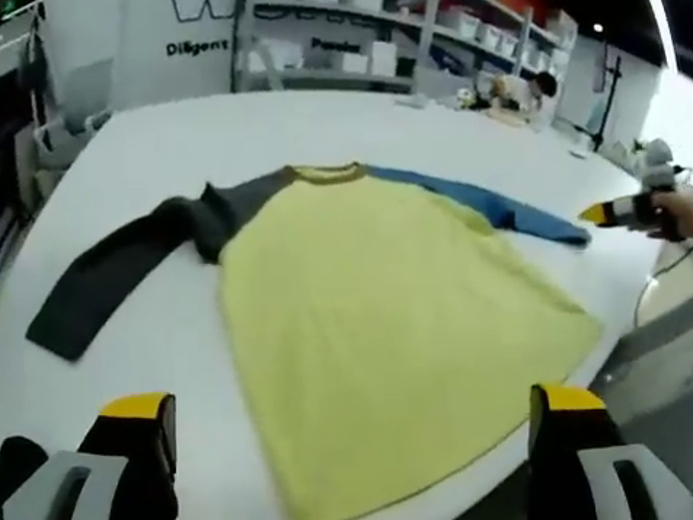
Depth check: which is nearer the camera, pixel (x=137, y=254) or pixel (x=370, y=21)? pixel (x=137, y=254)
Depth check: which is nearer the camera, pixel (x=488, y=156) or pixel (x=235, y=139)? pixel (x=235, y=139)
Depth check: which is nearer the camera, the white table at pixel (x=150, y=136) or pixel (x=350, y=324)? pixel (x=350, y=324)
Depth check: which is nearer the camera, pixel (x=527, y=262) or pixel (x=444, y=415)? pixel (x=444, y=415)
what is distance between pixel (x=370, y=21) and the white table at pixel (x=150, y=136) 280.1 cm
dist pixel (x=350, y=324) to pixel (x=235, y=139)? 47.7 cm
